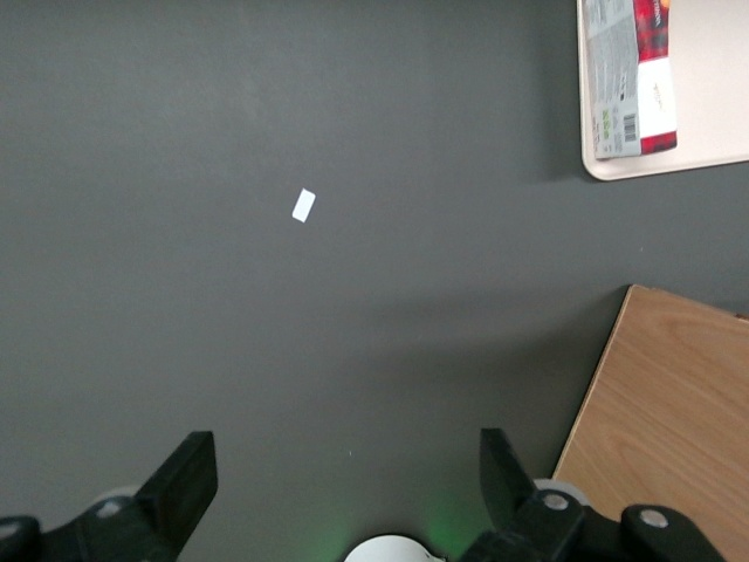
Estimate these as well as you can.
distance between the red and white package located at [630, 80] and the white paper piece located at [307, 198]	37.9 cm
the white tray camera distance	54.8 cm
